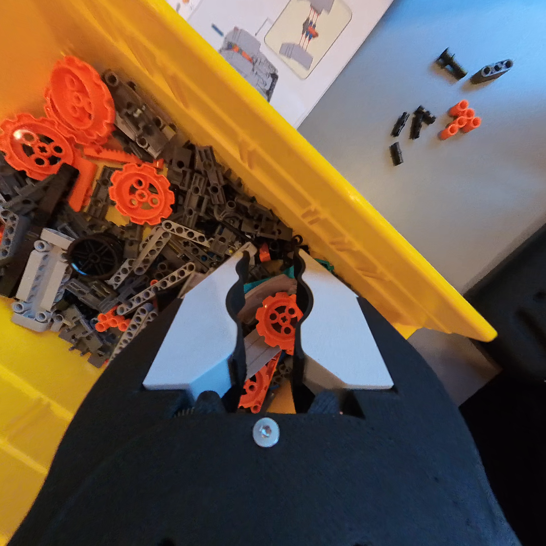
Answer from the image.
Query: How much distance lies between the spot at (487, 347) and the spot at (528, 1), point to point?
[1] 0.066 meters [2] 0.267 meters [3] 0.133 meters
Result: 2
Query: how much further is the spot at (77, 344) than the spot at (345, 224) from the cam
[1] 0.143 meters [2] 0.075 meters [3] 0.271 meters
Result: 2
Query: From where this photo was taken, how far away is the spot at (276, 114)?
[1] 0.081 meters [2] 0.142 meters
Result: 1
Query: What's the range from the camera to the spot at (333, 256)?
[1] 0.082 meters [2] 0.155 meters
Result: 2
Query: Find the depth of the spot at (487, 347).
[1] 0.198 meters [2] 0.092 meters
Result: 1
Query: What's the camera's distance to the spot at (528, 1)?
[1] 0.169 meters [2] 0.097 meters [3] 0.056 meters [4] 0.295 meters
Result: 1
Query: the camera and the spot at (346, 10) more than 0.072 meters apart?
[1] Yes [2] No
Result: 1
